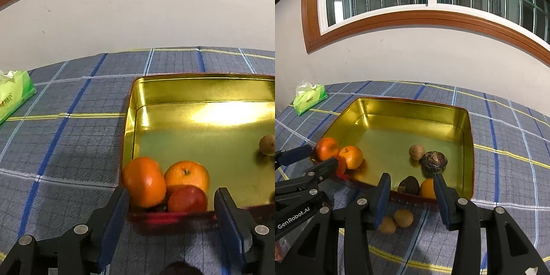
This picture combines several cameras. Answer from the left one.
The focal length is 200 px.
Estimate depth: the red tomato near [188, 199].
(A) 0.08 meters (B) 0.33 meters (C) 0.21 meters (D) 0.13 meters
D
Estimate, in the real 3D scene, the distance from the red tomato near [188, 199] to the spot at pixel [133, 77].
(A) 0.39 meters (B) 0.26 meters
B
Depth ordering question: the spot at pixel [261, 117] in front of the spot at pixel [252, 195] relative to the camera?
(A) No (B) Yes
A
